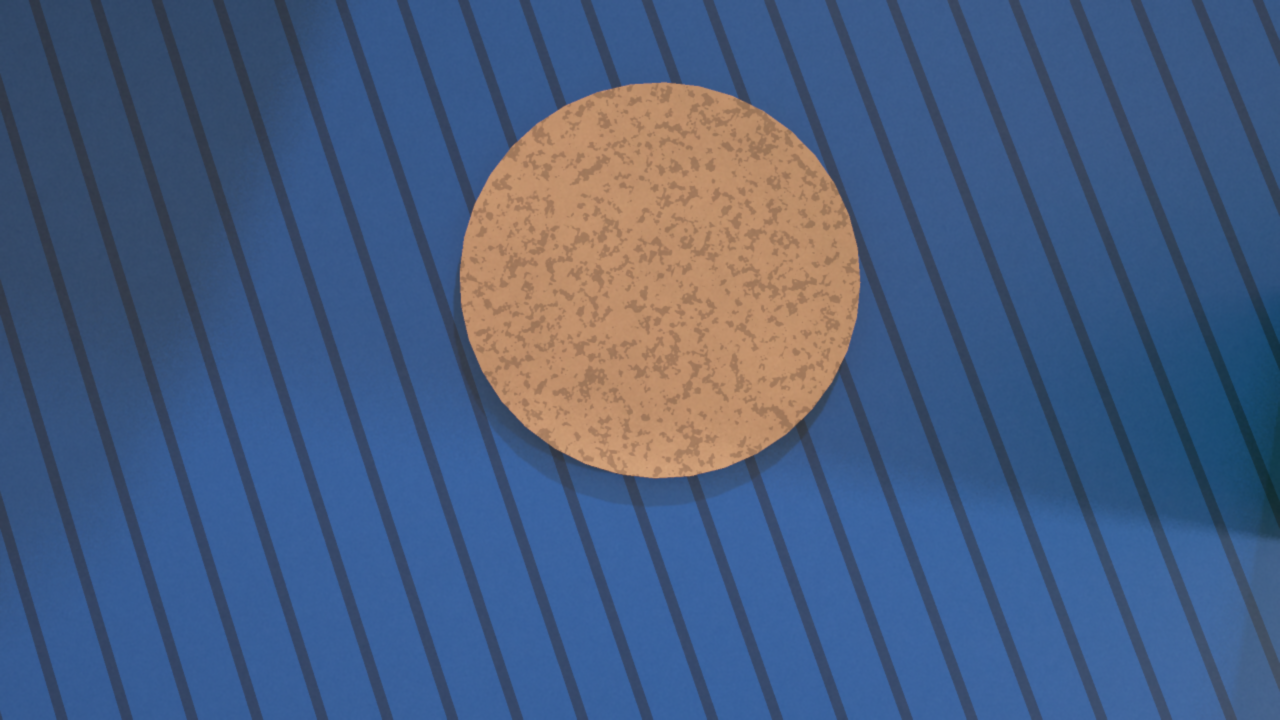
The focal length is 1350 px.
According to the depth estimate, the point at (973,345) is 29.7 centimeters from the camera.
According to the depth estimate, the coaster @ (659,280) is 29.4 centimeters from the camera.
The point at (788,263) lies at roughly 29.4 centimeters from the camera.
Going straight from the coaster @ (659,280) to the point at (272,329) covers 8.6 centimeters.
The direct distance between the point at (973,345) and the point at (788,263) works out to 4.5 centimeters.
